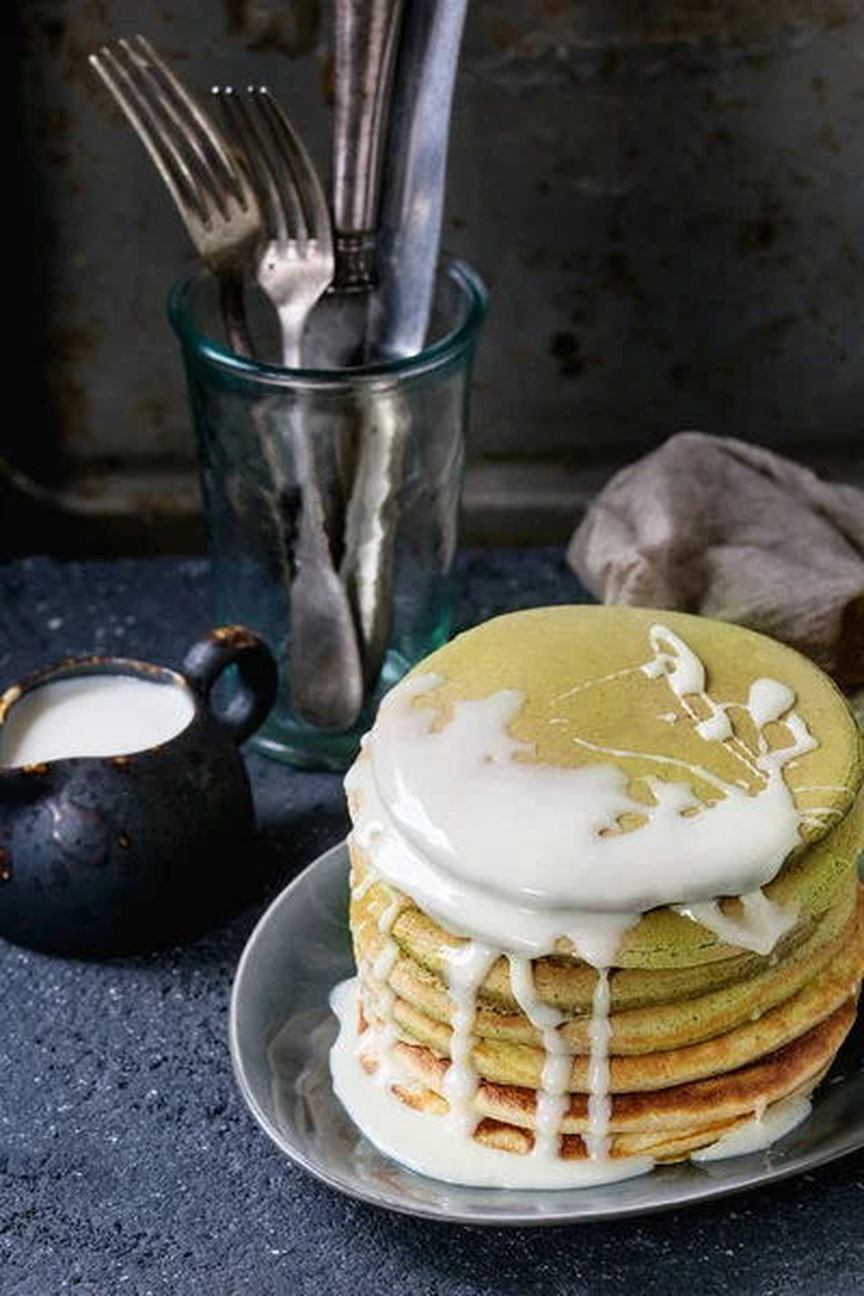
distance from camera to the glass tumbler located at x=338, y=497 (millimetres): 751
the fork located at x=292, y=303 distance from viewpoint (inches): 29.3
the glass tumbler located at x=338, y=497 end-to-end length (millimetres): 135
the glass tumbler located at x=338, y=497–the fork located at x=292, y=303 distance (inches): 2.0
